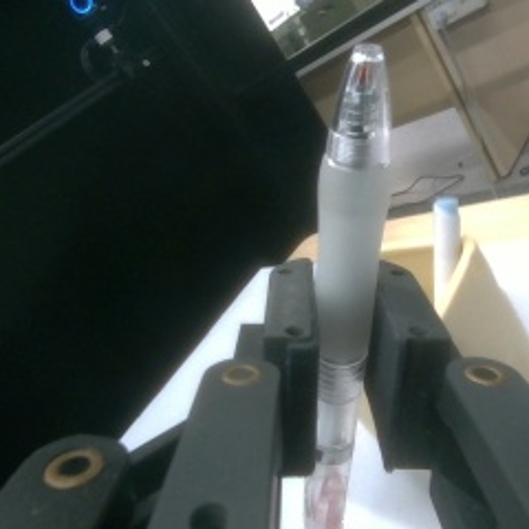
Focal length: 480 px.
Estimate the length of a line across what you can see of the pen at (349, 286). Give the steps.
Actual size ≈ 1.0 cm
Endpoints: (316, 285), (373, 287)
Size in pixels = √((373 - 316)² + (287 - 285)²) = 57 px
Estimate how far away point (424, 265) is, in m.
0.269
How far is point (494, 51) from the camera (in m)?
1.536
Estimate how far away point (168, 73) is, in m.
1.376
